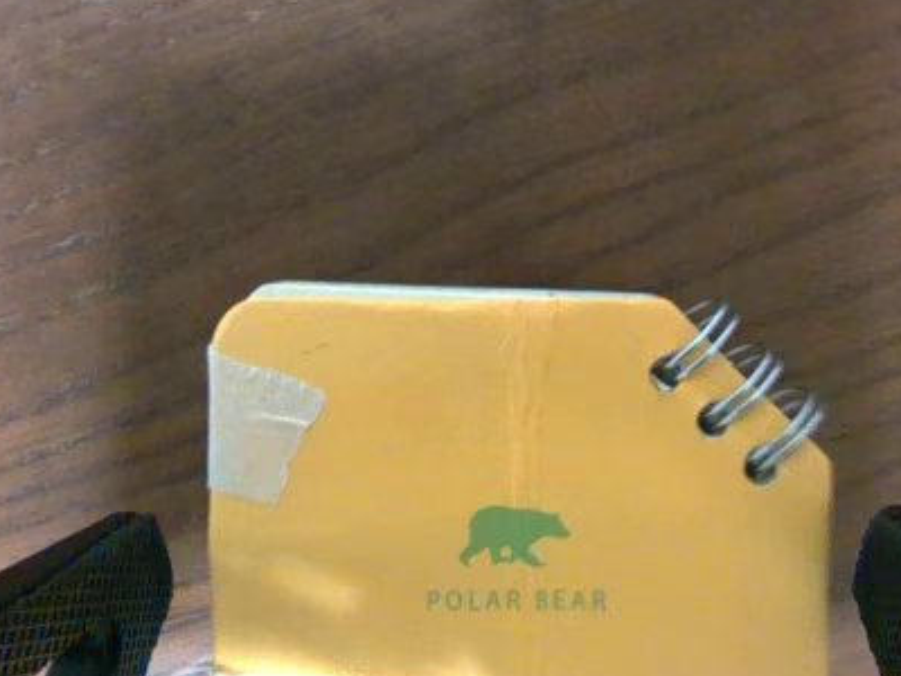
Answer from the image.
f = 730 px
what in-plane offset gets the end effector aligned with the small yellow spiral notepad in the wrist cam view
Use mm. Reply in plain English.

Pointing the fingers straight at the small yellow spiral notepad calls for a shift of 1 millimetre left and 5 millimetres up.

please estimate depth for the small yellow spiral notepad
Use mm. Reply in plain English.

The depth of the small yellow spiral notepad is 92 millimetres.

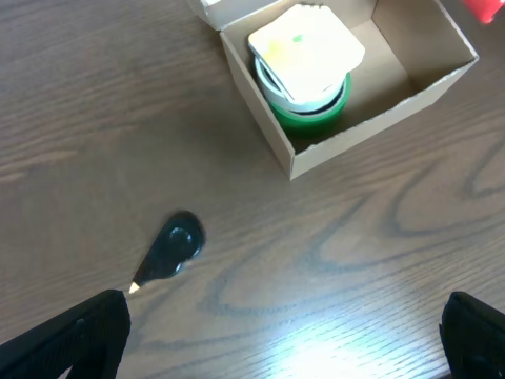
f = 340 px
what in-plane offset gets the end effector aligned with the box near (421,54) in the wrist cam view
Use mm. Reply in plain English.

Pointing the fingers straight at the box calls for a shift of 149 millimetres right and 43 millimetres up.

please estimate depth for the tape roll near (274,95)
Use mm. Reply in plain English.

The depth of the tape roll near (274,95) is 313 millimetres.

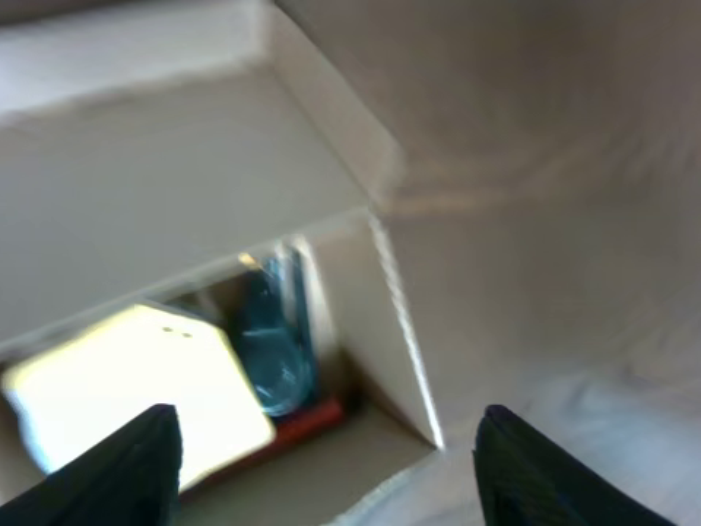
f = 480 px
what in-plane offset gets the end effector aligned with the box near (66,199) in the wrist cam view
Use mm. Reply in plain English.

Pointing the fingers straight at the box near (66,199) calls for a shift of 115 millimetres left and 5 millimetres up.

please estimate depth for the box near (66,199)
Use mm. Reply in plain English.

The depth of the box near (66,199) is 211 millimetres.

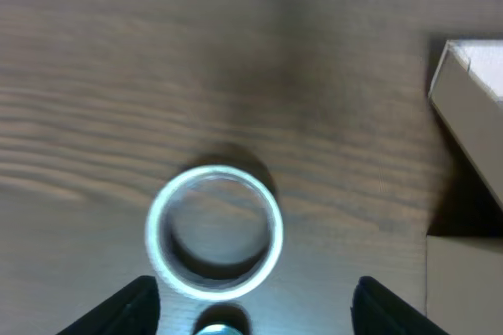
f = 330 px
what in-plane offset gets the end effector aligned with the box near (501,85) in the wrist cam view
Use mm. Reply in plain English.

Pointing the fingers straight at the box near (501,85) calls for a shift of 178 millimetres right and 32 millimetres up.

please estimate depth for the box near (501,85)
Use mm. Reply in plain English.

The depth of the box near (501,85) is 229 millimetres.

